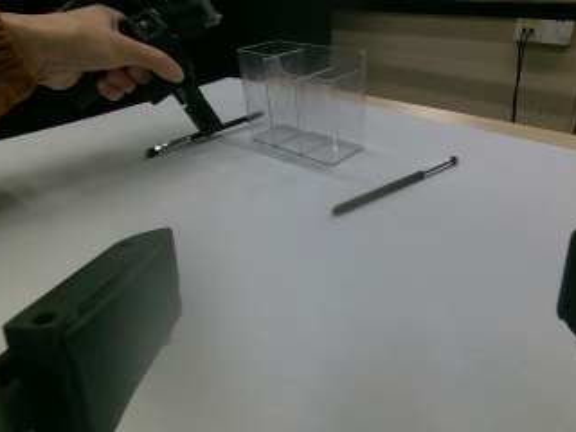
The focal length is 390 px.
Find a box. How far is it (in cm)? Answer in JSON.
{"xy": [305, 99], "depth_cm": 37.1}
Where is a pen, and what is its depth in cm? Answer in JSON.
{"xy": [175, 141], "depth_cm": 44.5}
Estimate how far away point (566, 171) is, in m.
0.363
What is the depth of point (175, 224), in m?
0.317
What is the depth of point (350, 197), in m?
0.342
